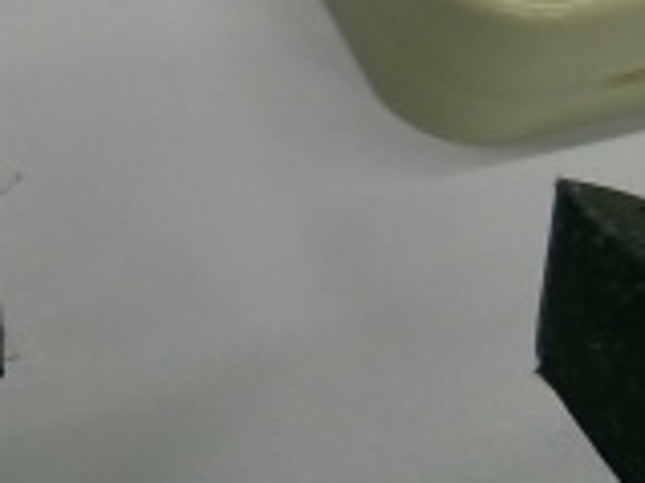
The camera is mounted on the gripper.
<question>From the camera's point of view, is the surface at (241, 91) more than 26 centimetres away? Answer yes or no.</question>
<answer>No</answer>
<question>What is the depth value of the surface at (22, 472)?</question>
<answer>12.9 centimetres</answer>
<question>which one closer to camera, the surface at (472, 387) or the surface at (529, 156)?</question>
<answer>The surface at (472, 387)</answer>
